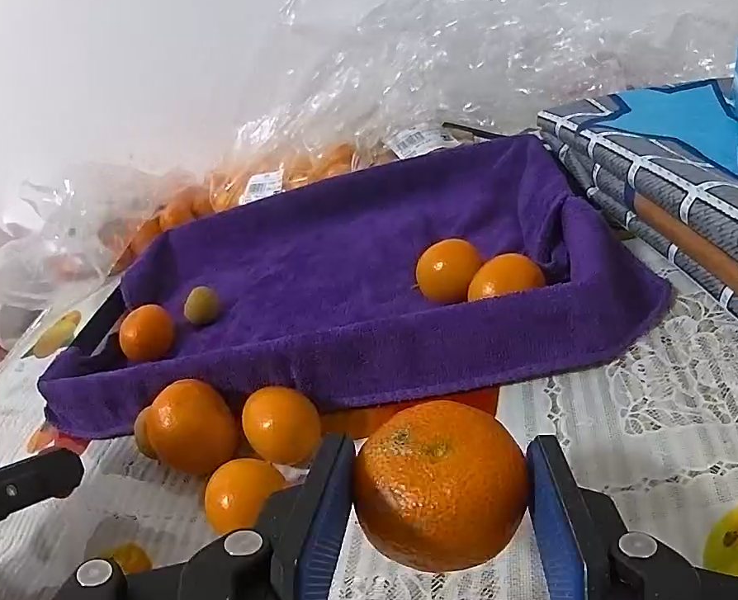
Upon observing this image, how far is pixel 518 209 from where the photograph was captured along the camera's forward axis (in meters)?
0.306

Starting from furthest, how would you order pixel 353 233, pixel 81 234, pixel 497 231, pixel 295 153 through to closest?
pixel 295 153, pixel 81 234, pixel 353 233, pixel 497 231

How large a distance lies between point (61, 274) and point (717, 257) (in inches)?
21.69

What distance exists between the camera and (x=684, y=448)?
0.478 feet

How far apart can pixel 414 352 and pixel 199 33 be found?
50.6 cm

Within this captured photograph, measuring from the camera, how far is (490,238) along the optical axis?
29.7cm

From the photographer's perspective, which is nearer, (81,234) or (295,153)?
(81,234)

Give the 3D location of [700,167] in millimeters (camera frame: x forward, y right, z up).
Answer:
(221, 172, 73)

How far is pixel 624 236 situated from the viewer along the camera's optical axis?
0.265m

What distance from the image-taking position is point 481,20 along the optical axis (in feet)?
1.424

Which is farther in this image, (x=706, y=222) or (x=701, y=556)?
(x=706, y=222)

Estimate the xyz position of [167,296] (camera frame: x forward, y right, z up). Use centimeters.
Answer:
(39.3, -16.5, 0.4)

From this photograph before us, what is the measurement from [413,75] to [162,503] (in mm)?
415

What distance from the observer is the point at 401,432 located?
112 millimetres

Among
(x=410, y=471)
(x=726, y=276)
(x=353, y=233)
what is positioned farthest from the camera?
(x=353, y=233)

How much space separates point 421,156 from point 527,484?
12.03 inches

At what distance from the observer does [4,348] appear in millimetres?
602

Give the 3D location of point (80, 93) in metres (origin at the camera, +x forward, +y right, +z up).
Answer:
(0.578, -0.405, 0.281)

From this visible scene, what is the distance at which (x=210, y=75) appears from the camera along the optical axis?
54.0 cm

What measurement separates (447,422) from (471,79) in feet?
1.295

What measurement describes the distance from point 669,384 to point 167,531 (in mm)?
222

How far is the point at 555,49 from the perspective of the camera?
412 millimetres

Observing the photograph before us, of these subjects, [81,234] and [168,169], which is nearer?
[81,234]
